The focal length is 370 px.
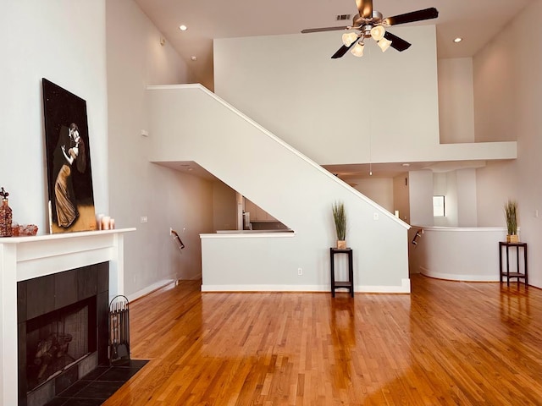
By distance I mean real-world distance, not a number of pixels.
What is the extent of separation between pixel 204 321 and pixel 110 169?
8.39 feet

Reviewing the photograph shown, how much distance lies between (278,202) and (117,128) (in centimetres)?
279

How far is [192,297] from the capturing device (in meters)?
6.00

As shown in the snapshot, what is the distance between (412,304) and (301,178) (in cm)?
262

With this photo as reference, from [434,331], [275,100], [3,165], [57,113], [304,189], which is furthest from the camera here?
[275,100]

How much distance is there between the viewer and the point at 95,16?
3451mm

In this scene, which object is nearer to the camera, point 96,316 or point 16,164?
point 16,164

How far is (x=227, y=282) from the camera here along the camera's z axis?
6324mm

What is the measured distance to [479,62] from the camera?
27.3 ft

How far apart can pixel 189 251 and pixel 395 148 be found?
5.03 meters

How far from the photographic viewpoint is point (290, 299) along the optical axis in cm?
567

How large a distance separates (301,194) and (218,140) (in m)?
1.73

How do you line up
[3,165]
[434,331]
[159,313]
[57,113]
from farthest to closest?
[159,313], [434,331], [57,113], [3,165]

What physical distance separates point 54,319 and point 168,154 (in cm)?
424

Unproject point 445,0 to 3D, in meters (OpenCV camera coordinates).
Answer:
(2.98, -3.47, 6.37)

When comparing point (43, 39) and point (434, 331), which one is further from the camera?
point (434, 331)

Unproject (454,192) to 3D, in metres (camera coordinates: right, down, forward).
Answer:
(4.41, -0.25, 8.95)

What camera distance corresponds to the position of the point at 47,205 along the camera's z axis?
2.76 m

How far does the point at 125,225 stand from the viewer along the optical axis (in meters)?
5.70

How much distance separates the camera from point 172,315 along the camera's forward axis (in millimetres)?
4938

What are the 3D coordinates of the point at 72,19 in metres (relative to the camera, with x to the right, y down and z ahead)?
(-1.67, -1.54, 3.12)

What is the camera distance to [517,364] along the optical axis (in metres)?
3.13

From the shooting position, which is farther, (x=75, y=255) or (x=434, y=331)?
(x=434, y=331)
